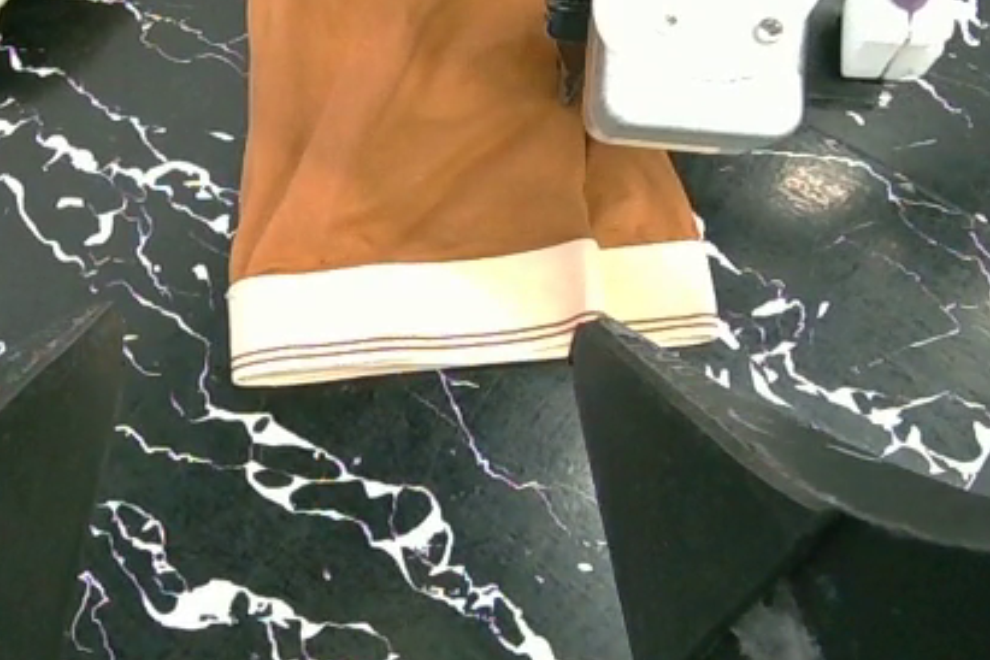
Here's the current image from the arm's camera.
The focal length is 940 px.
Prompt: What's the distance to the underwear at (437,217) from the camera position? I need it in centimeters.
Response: Depth: 34.4 cm.

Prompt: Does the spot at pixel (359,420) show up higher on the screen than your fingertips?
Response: No.

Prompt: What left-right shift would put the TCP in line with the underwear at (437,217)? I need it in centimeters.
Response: 3.0 cm right, more or less.

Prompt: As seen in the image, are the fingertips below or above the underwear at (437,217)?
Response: In the image, the fingertips are below the underwear at (437,217).

